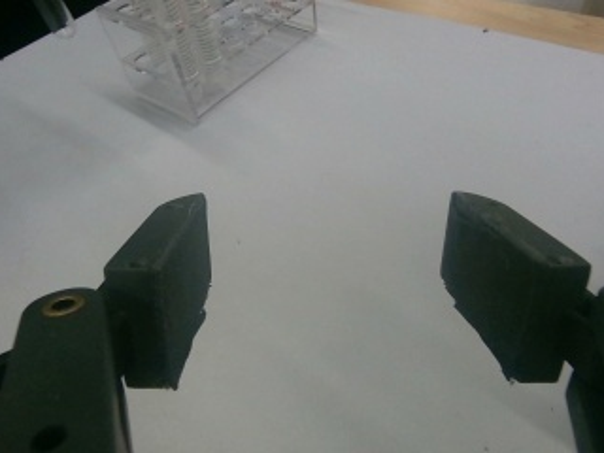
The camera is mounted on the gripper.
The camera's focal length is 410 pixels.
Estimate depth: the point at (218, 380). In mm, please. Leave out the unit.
192
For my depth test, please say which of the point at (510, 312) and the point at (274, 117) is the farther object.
point at (274, 117)
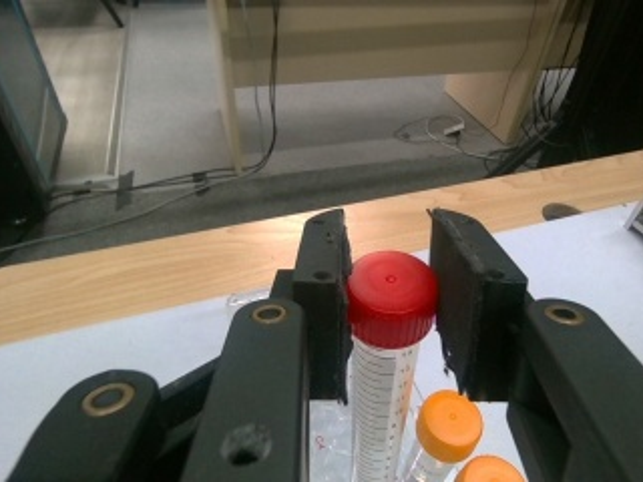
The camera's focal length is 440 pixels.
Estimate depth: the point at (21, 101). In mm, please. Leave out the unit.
1294
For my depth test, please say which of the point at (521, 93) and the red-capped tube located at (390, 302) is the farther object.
point at (521, 93)
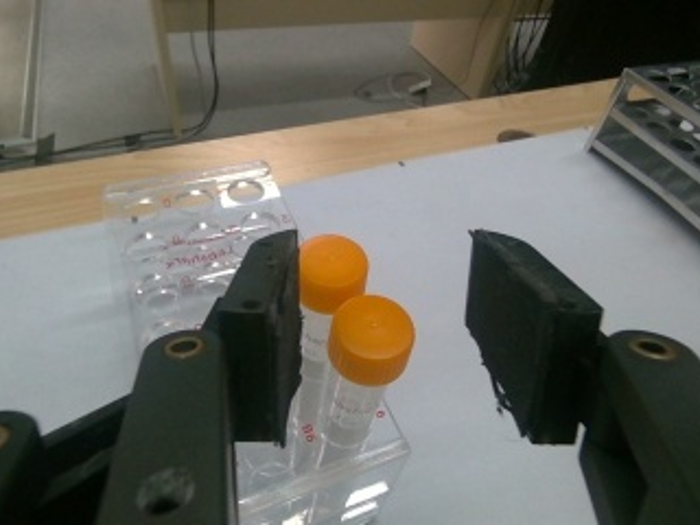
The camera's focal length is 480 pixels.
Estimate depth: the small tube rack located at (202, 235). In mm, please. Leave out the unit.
203
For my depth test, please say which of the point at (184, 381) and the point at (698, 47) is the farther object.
point at (698, 47)
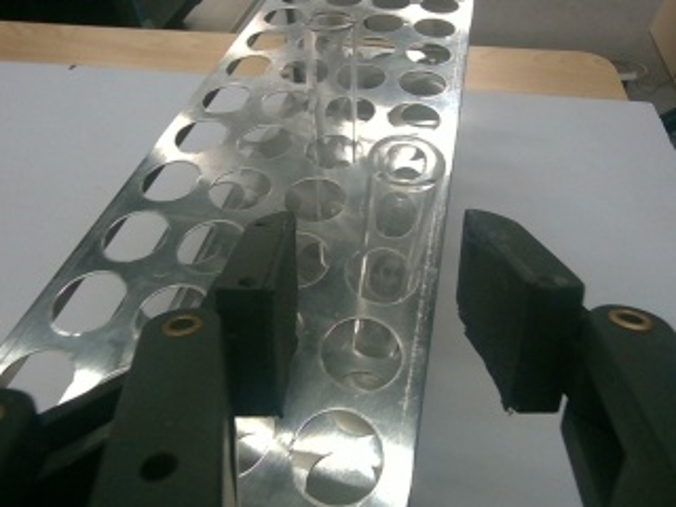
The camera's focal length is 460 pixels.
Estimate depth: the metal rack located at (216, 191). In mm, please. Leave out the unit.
144
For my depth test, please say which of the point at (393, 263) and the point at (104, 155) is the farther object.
point at (104, 155)
